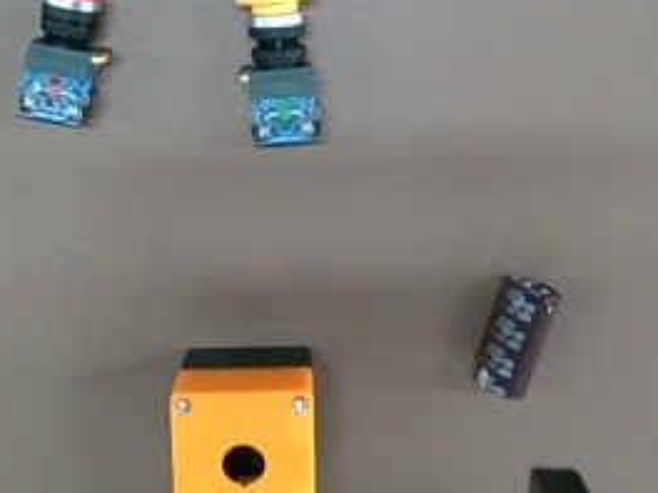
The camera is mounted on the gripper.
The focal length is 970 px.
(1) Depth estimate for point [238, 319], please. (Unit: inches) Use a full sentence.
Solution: The estimated depth of point [238, 319] from the camera is 21.6 in.
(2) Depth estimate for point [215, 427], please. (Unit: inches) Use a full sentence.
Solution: The estimated depth of point [215, 427] from the camera is 19.6 in.
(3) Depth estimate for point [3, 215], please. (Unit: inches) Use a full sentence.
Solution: The estimated depth of point [3, 215] from the camera is 20.8 in.
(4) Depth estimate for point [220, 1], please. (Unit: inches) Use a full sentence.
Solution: The estimated depth of point [220, 1] from the camera is 19.7 in.
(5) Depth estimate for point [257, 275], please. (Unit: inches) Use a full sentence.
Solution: The estimated depth of point [257, 275] from the camera is 21.3 in.
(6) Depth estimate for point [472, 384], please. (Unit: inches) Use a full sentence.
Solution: The estimated depth of point [472, 384] from the camera is 22.1 in.
